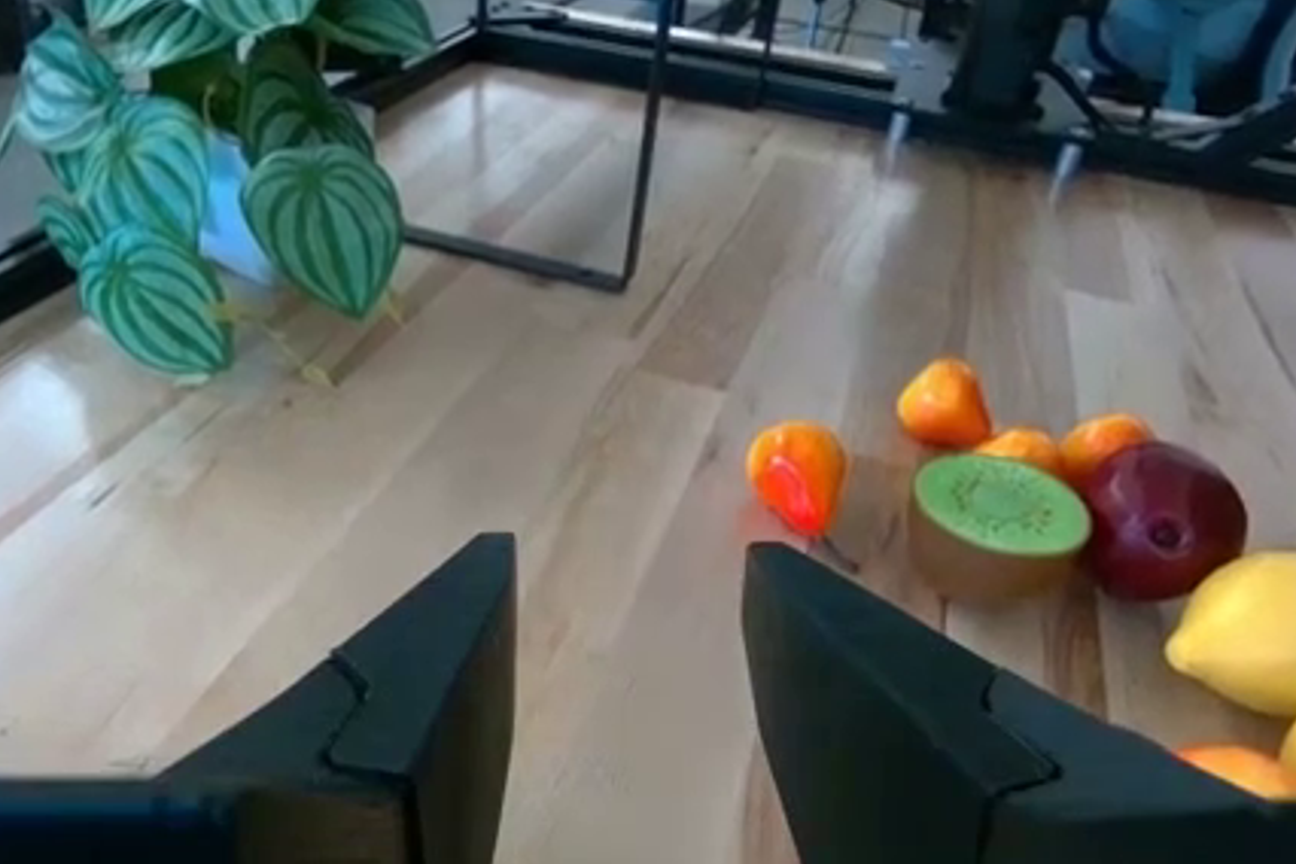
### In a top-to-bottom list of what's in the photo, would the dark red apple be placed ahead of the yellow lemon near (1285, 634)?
Yes.

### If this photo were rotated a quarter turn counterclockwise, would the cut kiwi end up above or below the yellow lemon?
Below.

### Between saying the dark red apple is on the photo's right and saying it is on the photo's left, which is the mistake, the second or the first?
The second.

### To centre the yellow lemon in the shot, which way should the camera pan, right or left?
Right.

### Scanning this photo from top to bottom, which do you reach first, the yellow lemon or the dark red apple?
The dark red apple.

